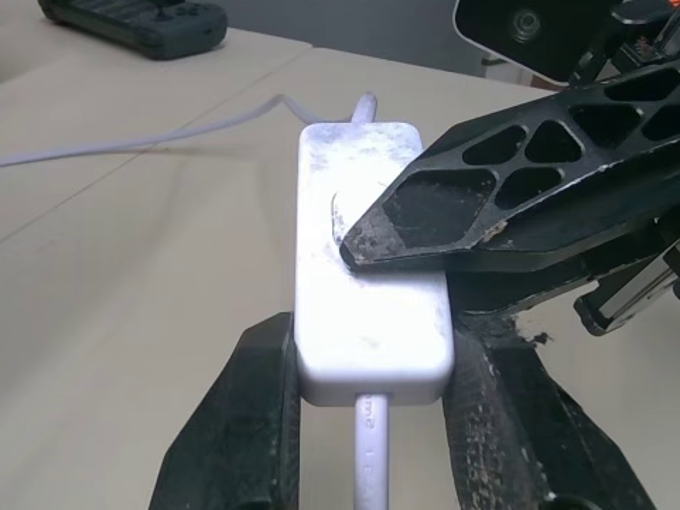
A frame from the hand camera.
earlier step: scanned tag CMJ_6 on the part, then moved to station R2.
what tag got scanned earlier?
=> CMJ_6
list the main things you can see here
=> white block, white cable, black gripper parts, dark handheld device, pale tabletop
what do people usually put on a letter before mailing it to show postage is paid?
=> a stamp
How far is pixel (382, 390) from where the picture was taken? (Unit: cm) No need to be exact. Reply in plain English.
=> It's 9 centimetres away.
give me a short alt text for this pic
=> black gripper fingers around a white block with a cable running through it.
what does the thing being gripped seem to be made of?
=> plastic
Depth of the point located at (371, 332) from the viewer? (Unit: cm) No need to be exact. Reply in plain English.
=> The depth is 9 centimetres.
